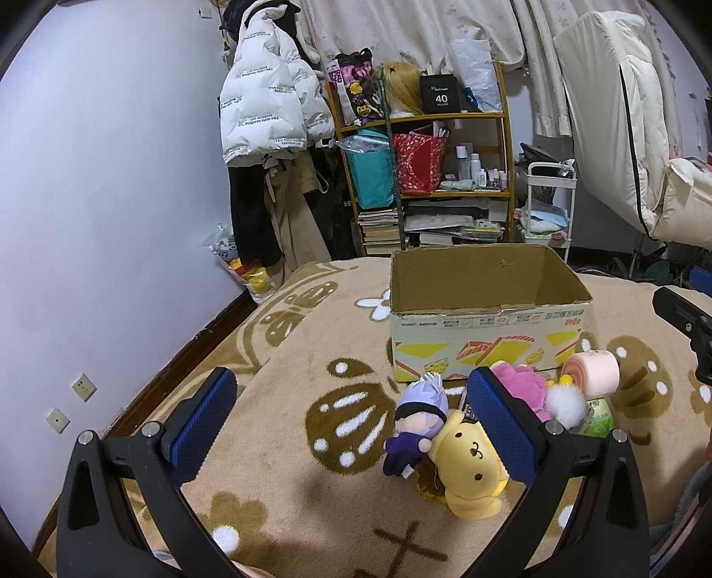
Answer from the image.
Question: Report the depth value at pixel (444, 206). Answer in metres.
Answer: 1.104 m.

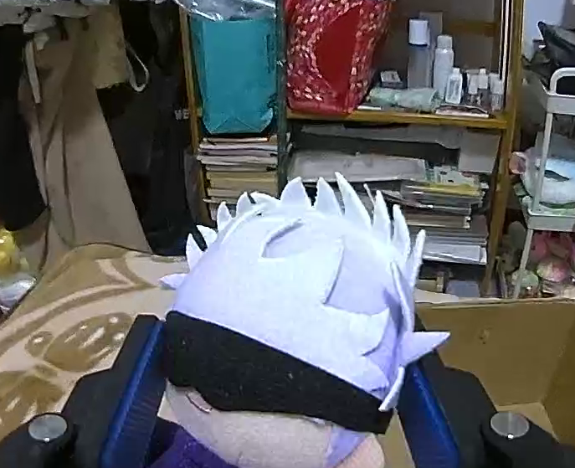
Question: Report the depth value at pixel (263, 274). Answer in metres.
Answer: 0.104 m.

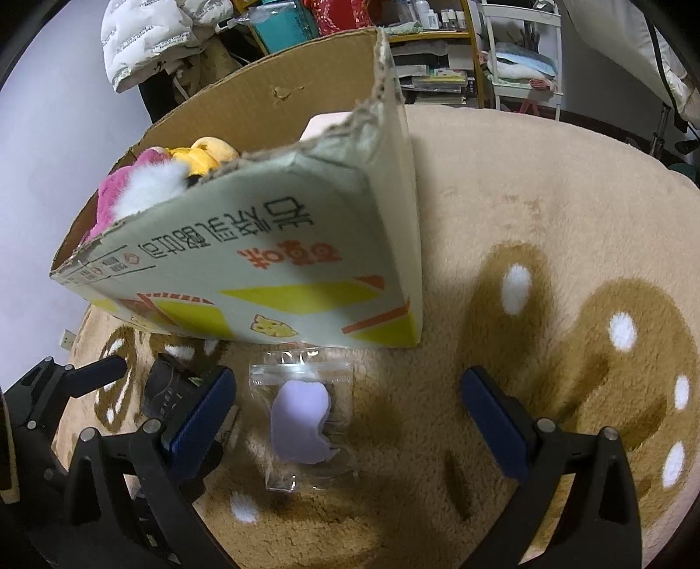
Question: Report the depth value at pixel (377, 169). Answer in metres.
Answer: 0.044 m.

